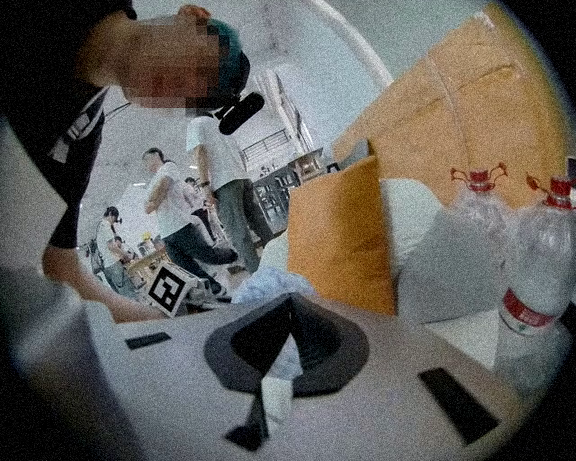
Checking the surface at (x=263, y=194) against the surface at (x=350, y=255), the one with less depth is the surface at (x=350, y=255).
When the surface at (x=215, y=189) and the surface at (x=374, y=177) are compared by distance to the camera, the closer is the surface at (x=374, y=177).
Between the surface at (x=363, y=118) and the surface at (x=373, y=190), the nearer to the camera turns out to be the surface at (x=373, y=190).
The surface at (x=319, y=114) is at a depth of 66 inches.
